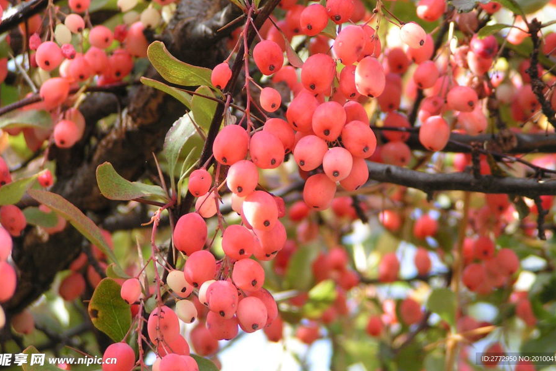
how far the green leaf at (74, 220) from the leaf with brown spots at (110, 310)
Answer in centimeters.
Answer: 1.9 cm
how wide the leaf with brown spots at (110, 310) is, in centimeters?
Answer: 0.8 cm
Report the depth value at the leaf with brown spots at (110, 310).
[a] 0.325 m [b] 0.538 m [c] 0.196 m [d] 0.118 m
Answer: [c]
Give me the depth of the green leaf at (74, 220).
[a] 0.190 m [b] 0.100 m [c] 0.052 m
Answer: [a]
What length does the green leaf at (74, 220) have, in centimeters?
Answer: 2.6 cm
